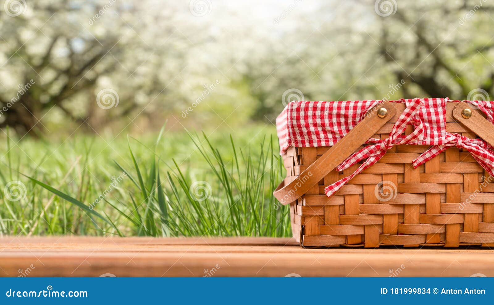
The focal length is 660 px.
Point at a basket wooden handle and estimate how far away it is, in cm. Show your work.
Position in the image: (335, 154)
Opposite edges: (279, 201), (393, 106)
Span in pixels = √((393 − 279)² + (201 − 106)²) = 148 px
Physical span ≈ 19.1 cm
Depth = focal length × physical span / span in pixels = 660 × 19.1 / 148 = 85.2 cm
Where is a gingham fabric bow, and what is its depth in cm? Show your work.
Position in the image: (382, 145)
Opposite edges: (325, 192), (423, 104)
Span in pixels = √((423 − 325)² + (192 − 104)²) = 132 px
Physical span ≈ 16.9 cm
Depth = focal length × physical span / span in pixels = 660 × 16.9 / 132 = 84.5 cm
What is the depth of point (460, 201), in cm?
85.9
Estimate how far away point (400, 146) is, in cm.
86.1
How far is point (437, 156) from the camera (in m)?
0.858
